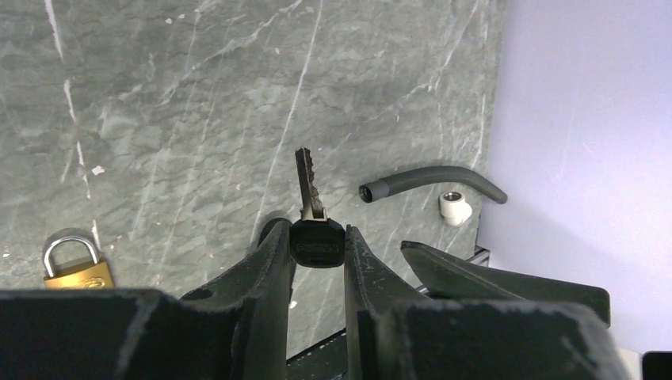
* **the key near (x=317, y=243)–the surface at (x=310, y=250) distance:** 4 millimeters.
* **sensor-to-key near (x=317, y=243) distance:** 145 millimeters.
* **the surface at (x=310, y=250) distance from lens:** 145 millimeters.
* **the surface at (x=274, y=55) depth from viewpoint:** 314 millimeters.
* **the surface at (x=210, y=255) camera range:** 317 millimeters.
